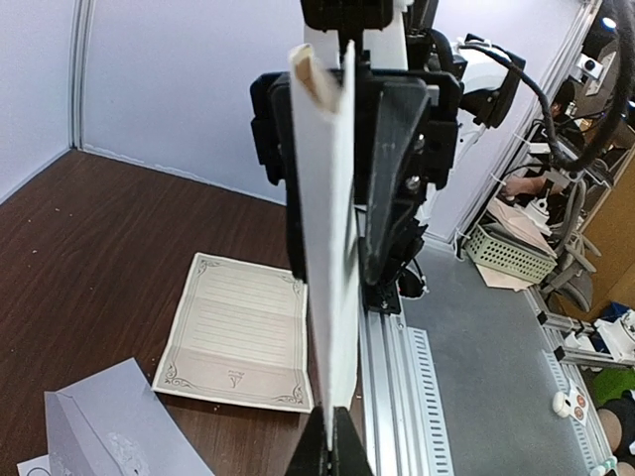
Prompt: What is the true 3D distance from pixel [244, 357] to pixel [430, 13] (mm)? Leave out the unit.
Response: 422

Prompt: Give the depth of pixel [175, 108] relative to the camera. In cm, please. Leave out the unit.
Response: 63

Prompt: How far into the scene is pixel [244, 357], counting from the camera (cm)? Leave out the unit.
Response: 41

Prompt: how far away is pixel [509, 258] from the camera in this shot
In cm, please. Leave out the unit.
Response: 77

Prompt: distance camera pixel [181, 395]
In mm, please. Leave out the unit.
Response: 317

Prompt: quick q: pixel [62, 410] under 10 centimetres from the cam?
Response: no

